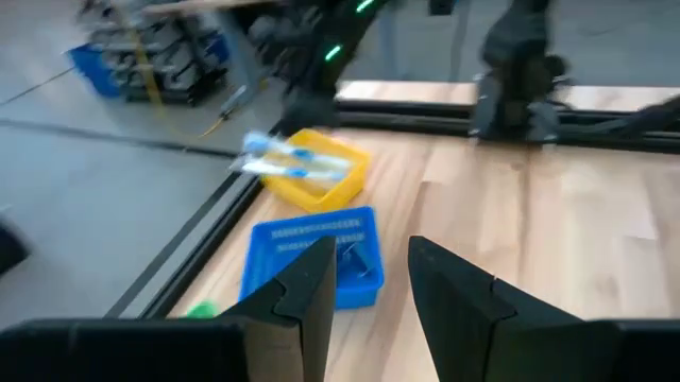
(1) i need the depth for the blue basket near (x=356, y=260)
Solution: 1.4 ft
(2) Quick one: depth of the yellow basket near (x=318, y=183)?
Solution: 1.6 ft
(3) If you measured straight from the blue basket near (x=356, y=260) to the yellow basket near (x=318, y=183) with a ruler, what would you get?
Solution: 0.4 ft
(4) the spot at pixel (x=205, y=104) further from lens than the spot at pixel (x=123, y=265)
Reply YES or NO.
Solution: YES
(5) Depth to the spot at pixel (x=506, y=33), please.
Solution: 1.5 ft
